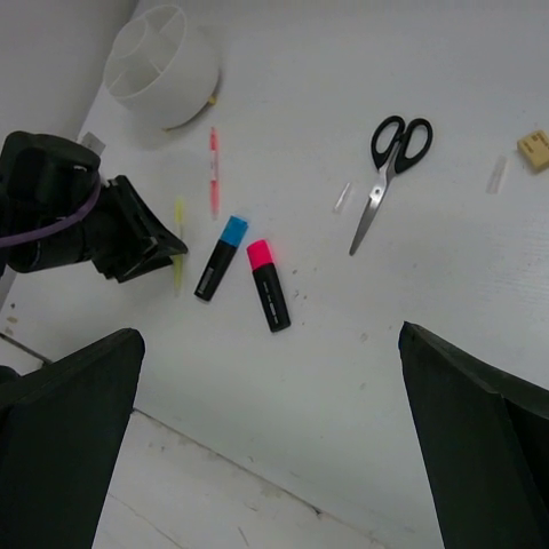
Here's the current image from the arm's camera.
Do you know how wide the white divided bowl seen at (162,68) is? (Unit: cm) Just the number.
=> 14.4
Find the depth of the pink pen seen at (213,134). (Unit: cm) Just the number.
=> 62.3
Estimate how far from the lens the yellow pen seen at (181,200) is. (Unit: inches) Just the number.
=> 24.1
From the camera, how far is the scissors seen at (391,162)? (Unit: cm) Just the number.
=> 46.9
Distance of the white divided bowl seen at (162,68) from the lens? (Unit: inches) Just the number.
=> 23.4
